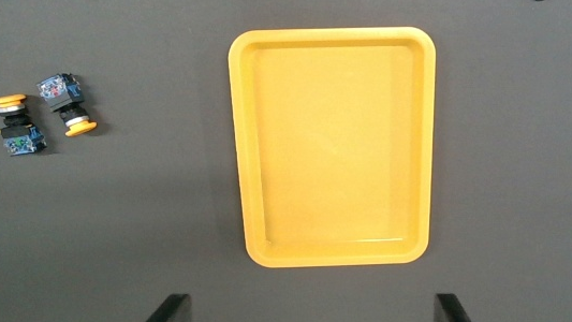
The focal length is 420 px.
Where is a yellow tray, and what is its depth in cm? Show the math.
Pixel: (333, 104)
Opposite edges: (331, 29), (335, 264)
Size in pixels = √((335 − 331)² + (264 − 29)²) = 235 px
Real size ≈ 33.2 cm
Distance from the camera = focal length × real size / size in pixels = 420 × 33.2 / 235 = 59.3 cm
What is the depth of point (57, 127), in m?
0.579
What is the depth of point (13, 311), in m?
0.656
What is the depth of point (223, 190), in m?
0.608
